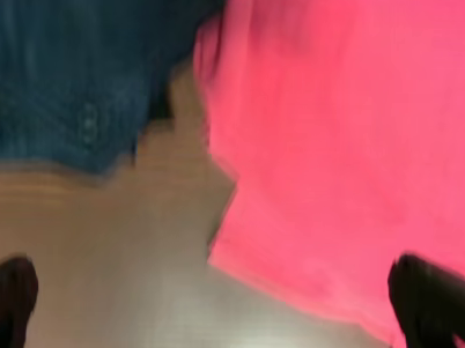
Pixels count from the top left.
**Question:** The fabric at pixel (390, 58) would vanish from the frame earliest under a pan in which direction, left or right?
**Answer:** left

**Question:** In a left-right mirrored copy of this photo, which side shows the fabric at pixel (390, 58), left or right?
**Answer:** left

